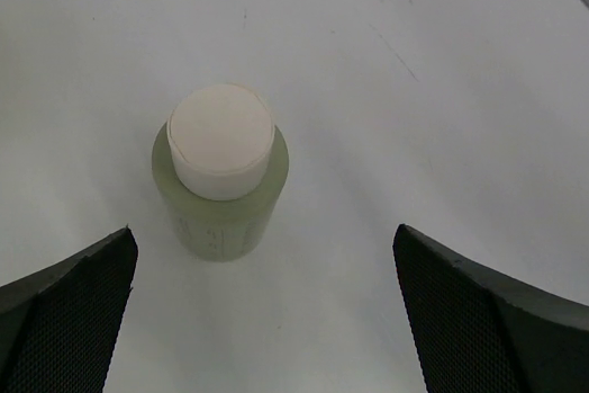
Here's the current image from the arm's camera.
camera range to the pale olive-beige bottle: 189 millimeters
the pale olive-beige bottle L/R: left
